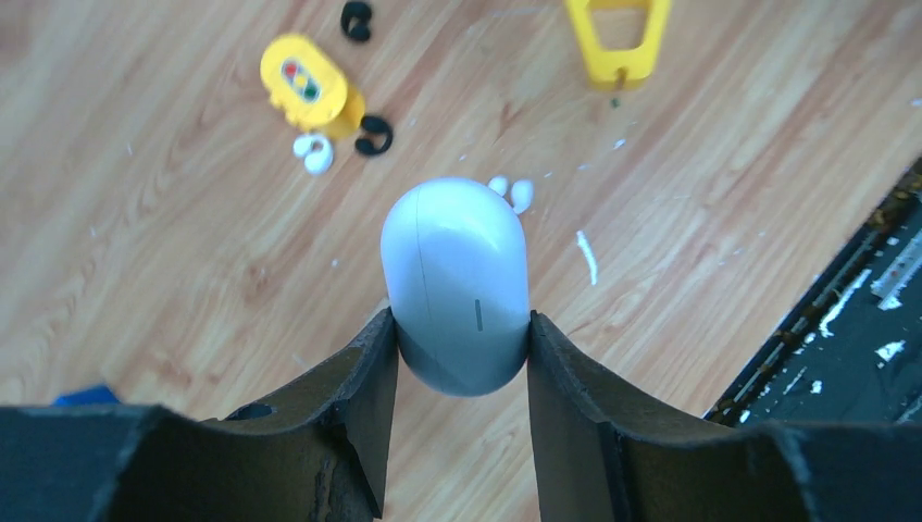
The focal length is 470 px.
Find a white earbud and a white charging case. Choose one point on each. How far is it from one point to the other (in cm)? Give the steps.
White earbud: at (312, 147), depth ≈ 30.6 cm
White charging case: at (452, 236), depth ≈ 11.5 cm
Offset in the image plane ≈ 12.1 cm
Depth offset = 30.6 − 11.5 = 19.1 cm
Straight-line distance = √(offset in the image plane² + depth offset²) = √(12.1² + 19.1²) = 22.6 cm
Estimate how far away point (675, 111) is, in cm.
28.1
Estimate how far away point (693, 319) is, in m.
0.276
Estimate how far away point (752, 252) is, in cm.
27.3
